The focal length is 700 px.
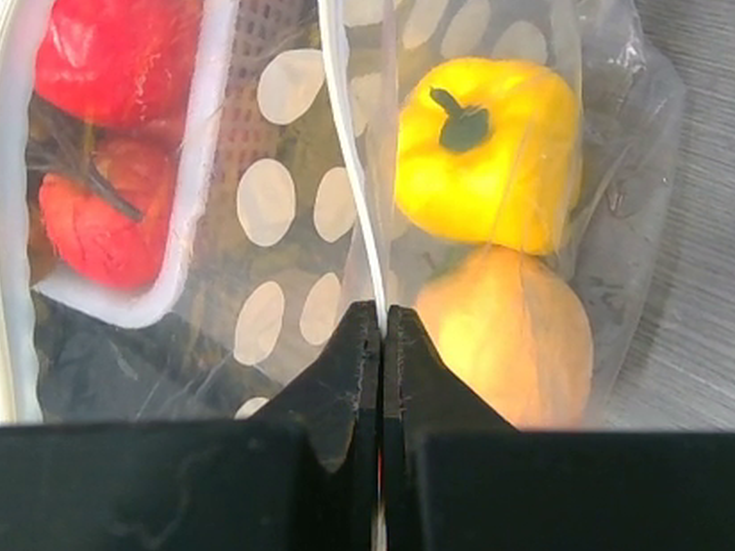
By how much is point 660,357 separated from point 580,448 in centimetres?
30.0

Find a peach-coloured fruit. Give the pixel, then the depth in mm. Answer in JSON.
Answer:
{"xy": [512, 334], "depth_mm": 180}

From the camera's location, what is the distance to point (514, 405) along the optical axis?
0.592ft

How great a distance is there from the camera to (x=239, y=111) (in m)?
0.187

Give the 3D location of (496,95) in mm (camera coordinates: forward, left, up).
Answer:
(177, -34, 47)

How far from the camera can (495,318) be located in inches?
7.04

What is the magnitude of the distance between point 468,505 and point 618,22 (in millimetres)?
310

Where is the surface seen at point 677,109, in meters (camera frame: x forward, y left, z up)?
(0.293, -0.135, 0.072)

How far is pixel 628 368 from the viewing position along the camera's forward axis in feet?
1.037

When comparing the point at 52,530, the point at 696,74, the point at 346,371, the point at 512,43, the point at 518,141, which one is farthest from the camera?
the point at 696,74

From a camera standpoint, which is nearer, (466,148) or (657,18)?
(466,148)

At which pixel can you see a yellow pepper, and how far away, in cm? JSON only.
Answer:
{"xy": [486, 154], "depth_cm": 17.4}

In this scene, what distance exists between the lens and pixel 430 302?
18.3 centimetres

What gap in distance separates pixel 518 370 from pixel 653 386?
0.161 m

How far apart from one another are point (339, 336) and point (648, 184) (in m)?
0.229

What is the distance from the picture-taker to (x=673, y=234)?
0.983 ft

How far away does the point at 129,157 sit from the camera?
0.188 meters

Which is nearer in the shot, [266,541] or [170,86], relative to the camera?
[266,541]

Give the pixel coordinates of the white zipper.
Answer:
(345,24)

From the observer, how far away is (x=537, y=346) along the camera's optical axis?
7.32 inches
